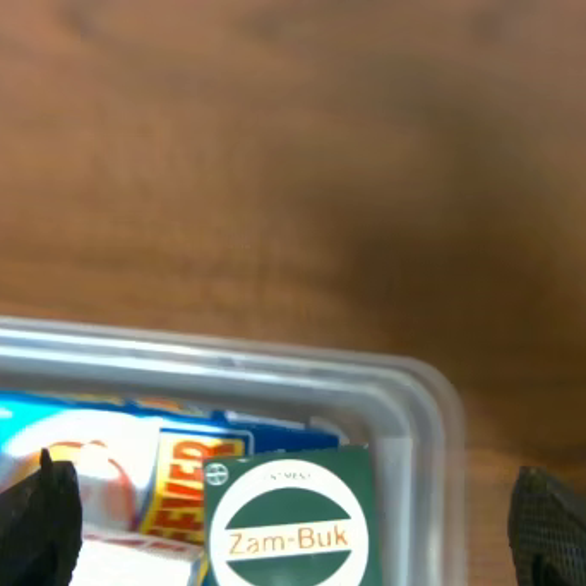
Along the gripper's pointing direction, how far is the fingertip plane from the container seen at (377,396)?
Answer: ~10 cm.
Along the gripper's pointing direction, how far is the fingertip plane from the green Zam-Buk ointment box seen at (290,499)?
Answer: ~9 cm.
How far should the hand move laterally to line up with the container?
Answer: 3 cm to the right.
